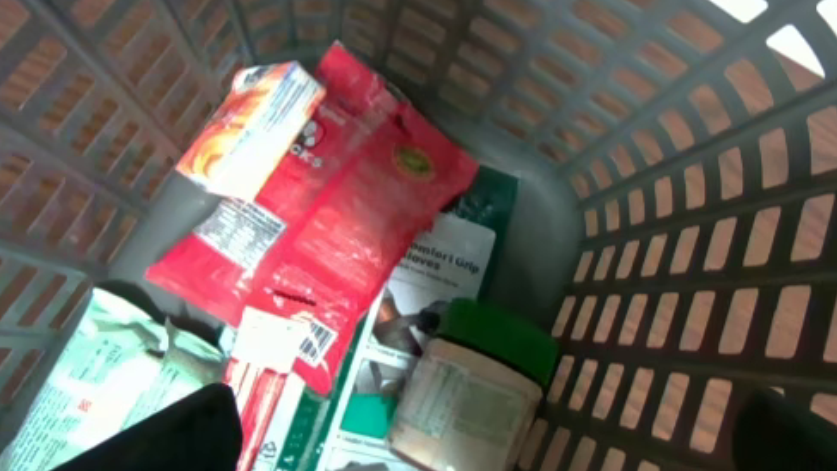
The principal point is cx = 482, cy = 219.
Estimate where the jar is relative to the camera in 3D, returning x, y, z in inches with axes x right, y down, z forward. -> (-0.2, 3.3, 10.6)
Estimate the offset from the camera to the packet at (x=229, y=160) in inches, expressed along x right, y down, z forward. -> (-4.9, -1.1, 10.7)
